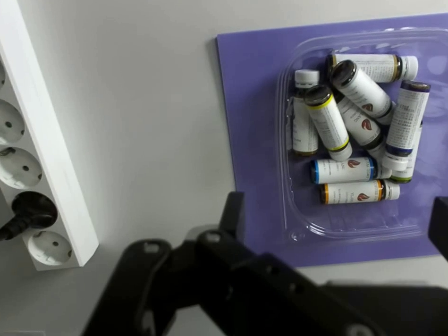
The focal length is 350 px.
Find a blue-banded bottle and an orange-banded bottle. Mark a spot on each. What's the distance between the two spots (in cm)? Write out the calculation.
Blue-banded bottle: pixel (343, 170), depth ≈ 33.2 cm
Orange-banded bottle: pixel (354, 192), depth ≈ 34.1 cm
Difference across the image ≈ 2.6 cm
Depth difference = 34.1 − 33.2 = 0.9 cm
Distance = √(difference across the image² + depth difference²) = √(2.6² + 0.9²) = 2.8 cm
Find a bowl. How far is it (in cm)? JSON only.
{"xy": [282, 175], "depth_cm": 35.8}
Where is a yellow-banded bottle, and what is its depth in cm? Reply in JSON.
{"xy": [329, 123], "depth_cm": 29.6}
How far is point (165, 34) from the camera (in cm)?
30.3
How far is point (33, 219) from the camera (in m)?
0.31
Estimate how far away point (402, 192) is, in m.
0.37
